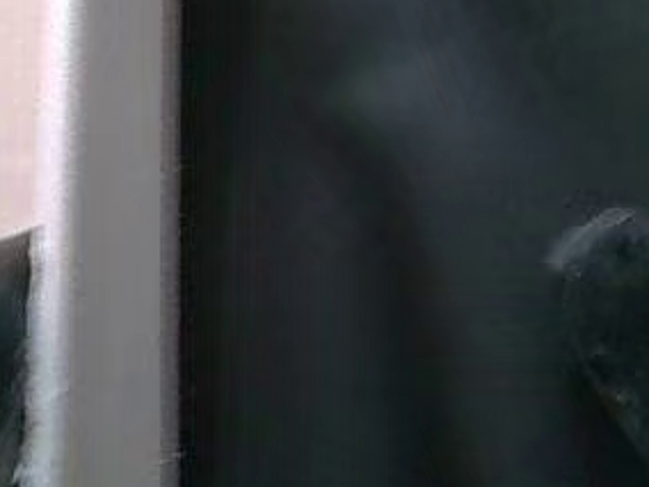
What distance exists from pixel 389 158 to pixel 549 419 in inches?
1.44

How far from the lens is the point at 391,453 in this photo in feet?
0.33

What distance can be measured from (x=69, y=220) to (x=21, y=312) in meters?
0.01

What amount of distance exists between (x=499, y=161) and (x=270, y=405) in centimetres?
4.0

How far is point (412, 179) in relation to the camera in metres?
0.11

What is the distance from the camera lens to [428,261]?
11.0cm

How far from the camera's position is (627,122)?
0.369 ft

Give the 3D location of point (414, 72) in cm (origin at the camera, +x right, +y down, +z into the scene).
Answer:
(1.2, -2.2, 12.1)

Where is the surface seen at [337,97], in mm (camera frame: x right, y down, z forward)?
(2, -19, 120)

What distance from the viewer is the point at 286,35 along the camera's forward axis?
0.412ft

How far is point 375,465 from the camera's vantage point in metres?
0.10

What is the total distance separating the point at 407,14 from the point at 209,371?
0.178 ft

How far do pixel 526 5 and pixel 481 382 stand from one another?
0.05 metres

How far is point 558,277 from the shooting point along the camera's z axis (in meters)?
0.11

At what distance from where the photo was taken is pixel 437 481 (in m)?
0.10

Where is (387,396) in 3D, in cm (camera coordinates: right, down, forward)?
(0.7, 1.7, 10.5)

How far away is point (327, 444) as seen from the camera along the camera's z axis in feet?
0.34

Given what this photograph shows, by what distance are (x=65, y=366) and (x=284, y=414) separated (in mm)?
35
